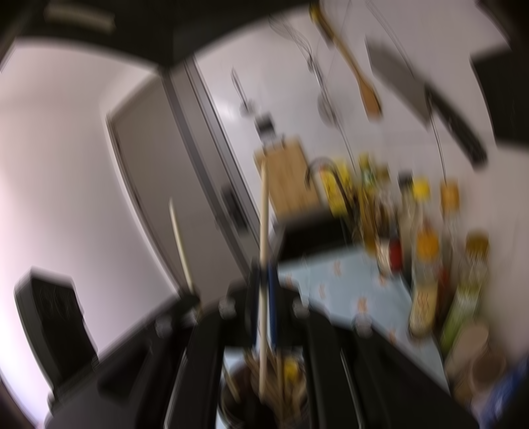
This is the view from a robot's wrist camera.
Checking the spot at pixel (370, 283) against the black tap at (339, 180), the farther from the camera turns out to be the black tap at (339, 180).
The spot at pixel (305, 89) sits 0.883 m from the camera.
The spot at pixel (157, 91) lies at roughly 1.046 m from the camera.
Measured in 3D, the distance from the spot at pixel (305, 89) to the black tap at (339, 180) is 0.512 m.
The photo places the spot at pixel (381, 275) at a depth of 0.437 m.
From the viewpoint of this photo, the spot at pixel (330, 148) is 0.967 m away.
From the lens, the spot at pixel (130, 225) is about 1.346 m away.
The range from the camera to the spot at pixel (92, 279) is 0.922 m.
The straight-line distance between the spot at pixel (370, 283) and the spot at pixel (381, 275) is 0.040 m.
